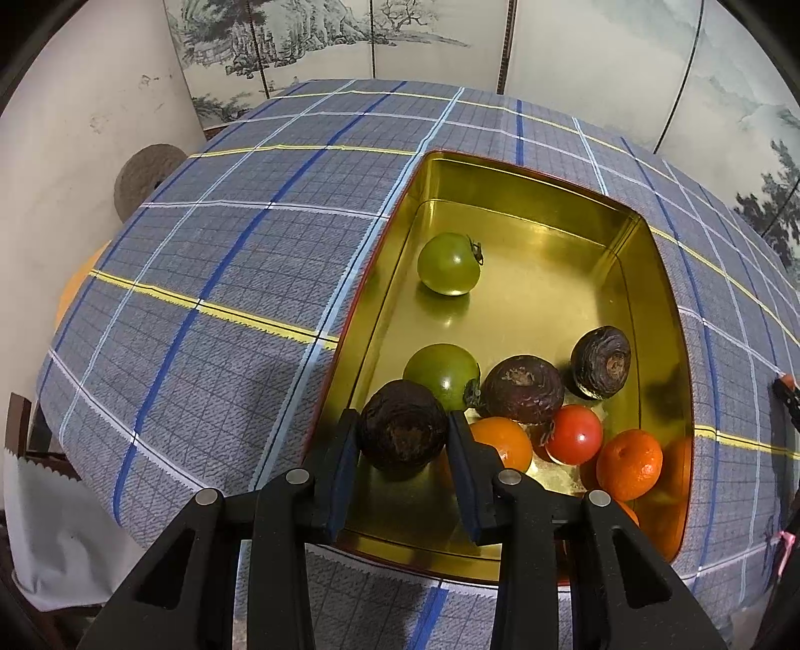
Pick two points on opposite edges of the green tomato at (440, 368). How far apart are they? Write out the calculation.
Actual size: about 3.4 cm
Opposite edges: (417, 351), (477, 397)
Size in pixels = sqrt((477 - 417)^2 + (397 - 351)^2) = 76 px
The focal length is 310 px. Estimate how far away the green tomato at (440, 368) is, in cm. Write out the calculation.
Distance = focal length * actual size / size in pixels = 310 * 3.4 / 76 = 13.9 cm
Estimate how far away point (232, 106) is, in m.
0.96
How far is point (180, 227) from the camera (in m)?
0.23
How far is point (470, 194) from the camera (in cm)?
21.3
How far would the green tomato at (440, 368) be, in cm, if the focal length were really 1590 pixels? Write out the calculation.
Distance = focal length * actual size / size in pixels = 1590 * 3.4 / 76 = 71.1 cm
